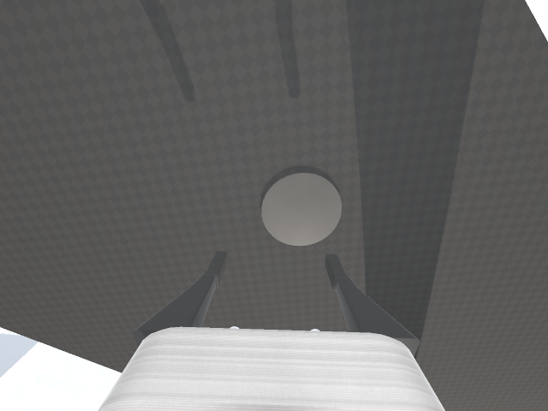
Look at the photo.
From the camera's viewpoint, the closer of the surface at [251, 32] and the coaster seen at [301, 209] is the surface at [251, 32].
The surface at [496, 199] lies at roughly 21.5cm from the camera.
A straight line from the surface at [119, 104] to the surface at [57, 56] would be 5.4cm long.
The surface at [119, 104] has a depth from the camera of 17.8cm.
The real-world distance between the coaster seen at [301, 209] and the surface at [496, 199] is approximately 21.4cm.
The camera is separated from the surface at [57, 56] by 16.5cm.
The actual distance between the surface at [20, 64] and the surface at [251, 32] is close to 19.8cm.
In the real scene, the surface at [32, 195] and the surface at [119, 312] are separated by 18.6cm, point to point.
